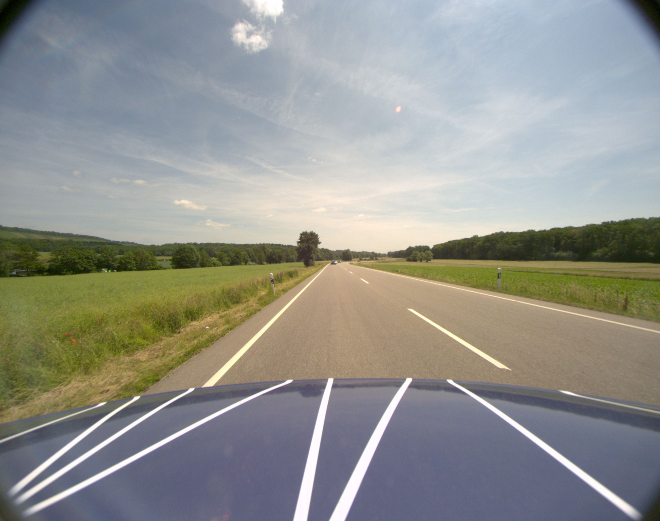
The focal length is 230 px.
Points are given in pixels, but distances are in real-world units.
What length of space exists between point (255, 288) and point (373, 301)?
792 centimetres

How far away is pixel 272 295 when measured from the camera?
32.7 ft

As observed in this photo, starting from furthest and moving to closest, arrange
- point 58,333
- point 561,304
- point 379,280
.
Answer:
point 379,280
point 561,304
point 58,333

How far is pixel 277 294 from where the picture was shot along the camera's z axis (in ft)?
36.1

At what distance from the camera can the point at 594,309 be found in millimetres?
7836

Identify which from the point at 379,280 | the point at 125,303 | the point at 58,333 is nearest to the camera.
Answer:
the point at 58,333

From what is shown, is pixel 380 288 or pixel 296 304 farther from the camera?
pixel 380 288

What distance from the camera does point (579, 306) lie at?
836 centimetres

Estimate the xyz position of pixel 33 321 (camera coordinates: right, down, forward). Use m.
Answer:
(-7.72, 1.51, 6.00)

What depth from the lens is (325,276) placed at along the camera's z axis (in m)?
23.6

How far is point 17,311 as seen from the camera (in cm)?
764

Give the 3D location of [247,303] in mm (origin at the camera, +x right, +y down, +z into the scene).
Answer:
(-3893, 1857, 10723)

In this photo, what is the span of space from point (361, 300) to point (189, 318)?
6070 mm

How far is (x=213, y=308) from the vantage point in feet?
28.2

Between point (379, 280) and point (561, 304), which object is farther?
point (379, 280)

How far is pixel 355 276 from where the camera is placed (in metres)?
22.5

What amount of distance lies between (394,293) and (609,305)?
6.99 metres

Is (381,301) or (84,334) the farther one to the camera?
(381,301)

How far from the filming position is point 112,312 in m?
7.00

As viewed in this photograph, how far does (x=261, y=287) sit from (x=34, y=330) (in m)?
9.32

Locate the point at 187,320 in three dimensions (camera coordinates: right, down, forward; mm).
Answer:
(-4358, 1724, 7013)

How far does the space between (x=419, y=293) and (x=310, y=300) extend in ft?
16.8

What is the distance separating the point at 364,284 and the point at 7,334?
45.7 ft
